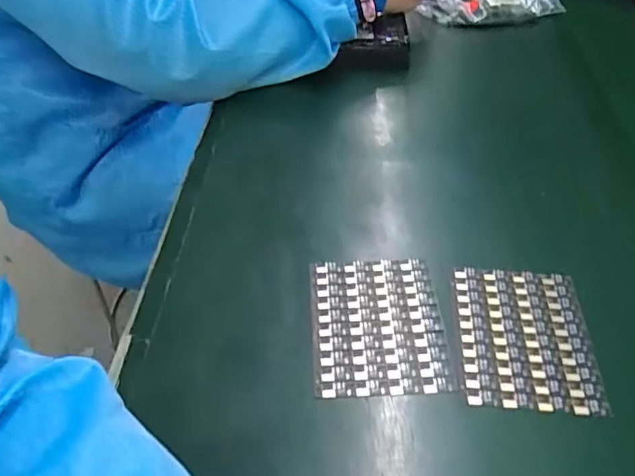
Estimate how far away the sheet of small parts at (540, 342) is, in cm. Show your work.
Opposite edges: (454, 271), (609, 414)
Physical size ≈ 13.4 cm
Apparent size = sqrt((609 - 454)^2 + (414 - 271)^2) = 211 px
Focal length ≈ 530 px
Depth = focal length * physical size / apparent size = 530 * 13.4 / 211 = 33.7 cm
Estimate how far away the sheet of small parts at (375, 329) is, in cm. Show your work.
Opposite edges: (312, 329), (444, 329)
Physical size ≈ 8.5 cm
Apparent size = 444 - 312 = 132 px
Depth = focal length * physical size / apparent size = 530 * 8.5 / 132 = 34.1 cm
